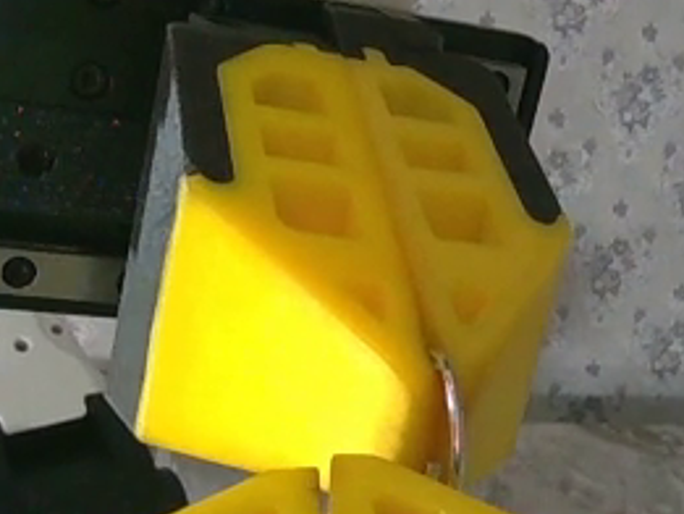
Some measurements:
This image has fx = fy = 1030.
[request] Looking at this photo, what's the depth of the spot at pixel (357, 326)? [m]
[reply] It's roughly 0.107 meters from the lens.
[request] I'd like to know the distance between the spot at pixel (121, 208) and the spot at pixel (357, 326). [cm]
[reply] About 7.8 centimeters, straight-line.
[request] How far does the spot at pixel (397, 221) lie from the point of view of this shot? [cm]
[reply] 12.2 centimeters.
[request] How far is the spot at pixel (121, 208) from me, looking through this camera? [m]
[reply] I'd estimate 0.174 meters.
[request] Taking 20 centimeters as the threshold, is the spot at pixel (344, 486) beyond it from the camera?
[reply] No.
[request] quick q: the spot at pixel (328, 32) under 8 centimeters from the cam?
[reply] No.
